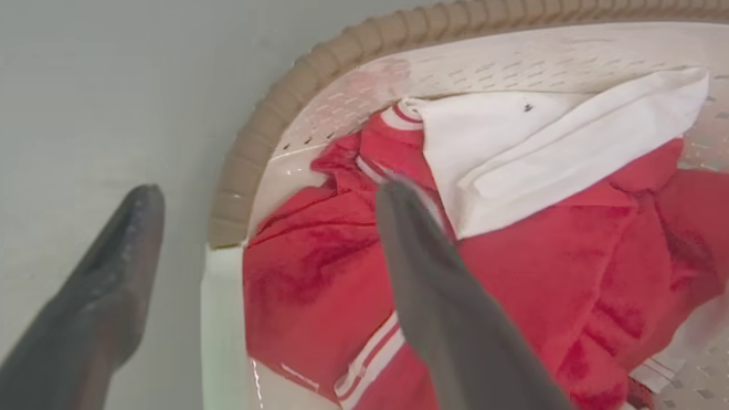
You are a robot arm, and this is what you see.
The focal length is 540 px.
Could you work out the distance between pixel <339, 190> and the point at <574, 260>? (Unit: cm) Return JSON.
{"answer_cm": 12}
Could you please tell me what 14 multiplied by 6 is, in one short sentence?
14 multiplied by 6 is 84.
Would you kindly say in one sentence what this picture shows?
The picture shows two dark gripper fingers near a light-coloured basket containing red and white fabric.
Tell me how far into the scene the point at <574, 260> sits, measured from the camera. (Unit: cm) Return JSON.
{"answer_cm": 29}
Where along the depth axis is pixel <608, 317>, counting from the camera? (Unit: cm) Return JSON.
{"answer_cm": 30}
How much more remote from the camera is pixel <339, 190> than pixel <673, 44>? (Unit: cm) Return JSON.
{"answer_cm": 6}
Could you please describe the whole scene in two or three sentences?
A pale basket with a ridged brown rim holds red fabric with white striped trim, along with a folded white piece of cloth. The basket rests on a plain grey surface. Two dark gripper fingers reach into view from the bottom of the picture.
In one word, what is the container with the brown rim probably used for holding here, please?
Laundry
